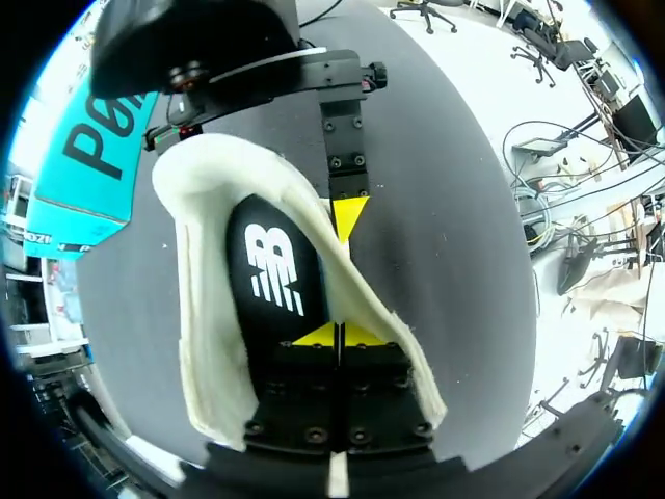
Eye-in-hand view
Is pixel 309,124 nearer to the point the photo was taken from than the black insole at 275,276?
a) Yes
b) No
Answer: b
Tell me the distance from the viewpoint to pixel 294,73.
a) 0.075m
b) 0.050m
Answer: a
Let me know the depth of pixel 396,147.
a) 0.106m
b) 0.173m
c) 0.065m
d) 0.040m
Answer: b
